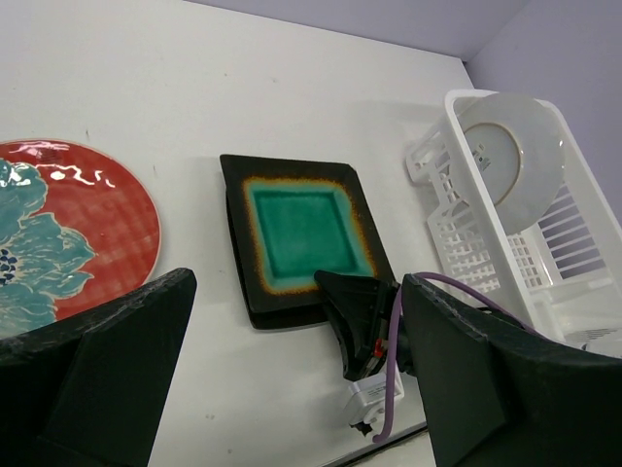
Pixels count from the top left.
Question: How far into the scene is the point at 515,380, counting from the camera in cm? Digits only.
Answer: 6.5

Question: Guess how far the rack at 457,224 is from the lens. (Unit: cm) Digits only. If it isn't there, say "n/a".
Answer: 57.1

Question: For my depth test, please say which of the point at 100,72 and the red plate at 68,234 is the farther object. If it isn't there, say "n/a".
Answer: point at 100,72

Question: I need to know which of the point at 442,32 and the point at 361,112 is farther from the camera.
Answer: point at 442,32

